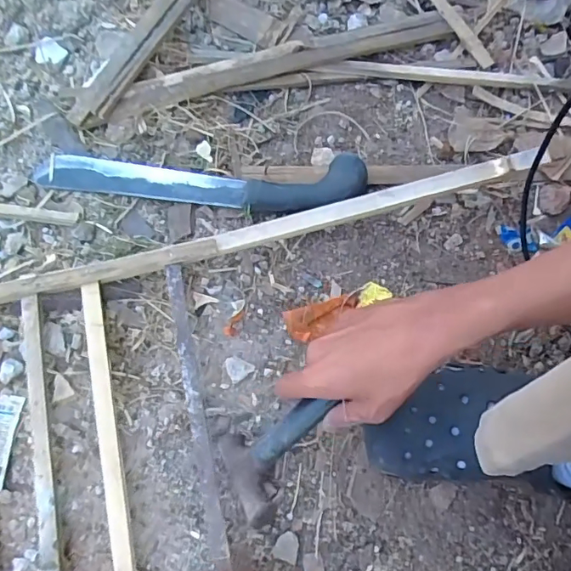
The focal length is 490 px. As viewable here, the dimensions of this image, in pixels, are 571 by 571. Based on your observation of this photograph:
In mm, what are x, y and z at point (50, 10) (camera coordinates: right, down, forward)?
(-307, -359, 642)

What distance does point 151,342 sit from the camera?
53.1cm

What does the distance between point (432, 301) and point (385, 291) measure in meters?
0.164

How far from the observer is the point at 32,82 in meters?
0.612

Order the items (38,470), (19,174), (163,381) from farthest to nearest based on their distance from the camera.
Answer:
(19,174)
(163,381)
(38,470)

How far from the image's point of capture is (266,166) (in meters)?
0.590

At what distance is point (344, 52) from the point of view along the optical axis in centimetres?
62.2

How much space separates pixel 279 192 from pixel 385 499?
1.121ft

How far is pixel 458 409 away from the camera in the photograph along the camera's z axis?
0.471 meters

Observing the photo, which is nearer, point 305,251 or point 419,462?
point 419,462

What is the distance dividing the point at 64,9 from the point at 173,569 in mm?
680

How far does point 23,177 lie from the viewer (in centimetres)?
57.3

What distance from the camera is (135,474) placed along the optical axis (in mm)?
497

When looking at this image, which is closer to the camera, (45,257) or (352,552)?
(352,552)

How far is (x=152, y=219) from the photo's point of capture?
1.877 feet

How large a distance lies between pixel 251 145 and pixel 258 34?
16.7 centimetres

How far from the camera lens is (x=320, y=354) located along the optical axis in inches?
16.15

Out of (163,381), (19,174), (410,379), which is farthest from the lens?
(19,174)

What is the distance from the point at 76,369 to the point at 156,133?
28.6 centimetres

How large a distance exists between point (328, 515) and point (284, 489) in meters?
0.049

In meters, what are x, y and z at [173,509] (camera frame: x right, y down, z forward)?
(-0.111, 0.223, 0.491)

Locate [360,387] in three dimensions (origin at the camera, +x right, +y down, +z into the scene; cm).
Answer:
(5.9, 8.0, 38.6)

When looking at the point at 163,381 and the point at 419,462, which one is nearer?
the point at 419,462
